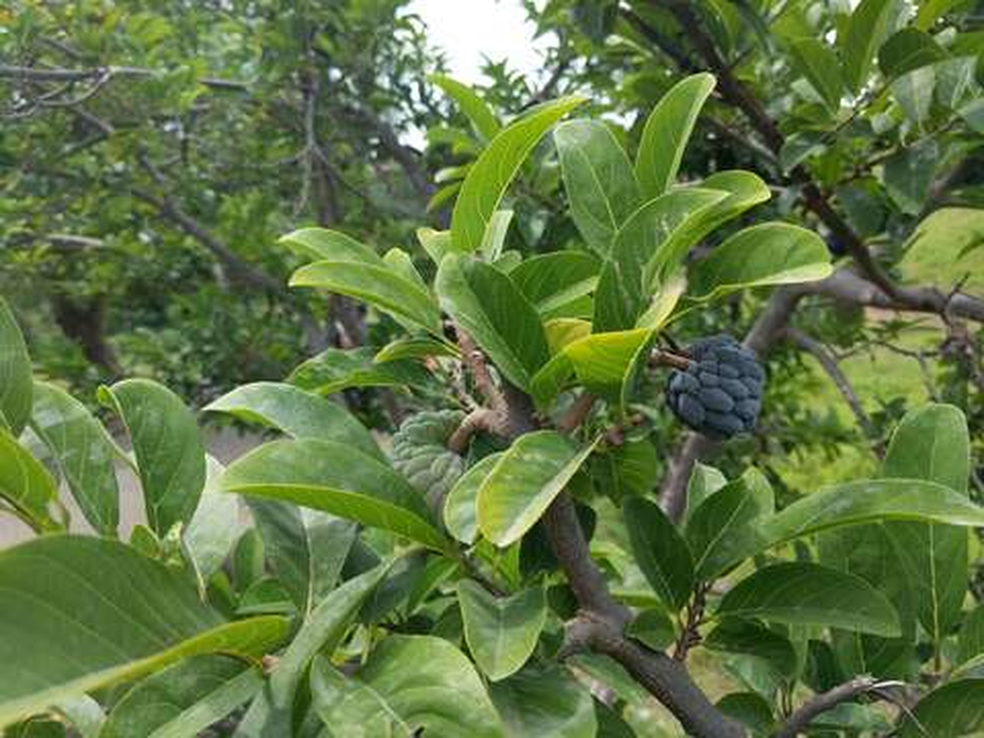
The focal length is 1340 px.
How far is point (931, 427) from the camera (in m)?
0.626
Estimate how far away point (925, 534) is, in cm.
63.9
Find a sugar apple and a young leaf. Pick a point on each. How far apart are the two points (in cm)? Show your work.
Sugar apple: pixel (718, 388), depth ≈ 61.4 cm
Young leaf: pixel (933, 542), depth ≈ 63.7 cm
Difference across the image ≈ 12.9 cm
Depth difference = 63.7 − 61.4 = 2.3 cm
Total distance = √(difference across the image² + depth difference²) = √(12.9² + 2.3²) = 13.1 cm
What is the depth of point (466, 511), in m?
0.537
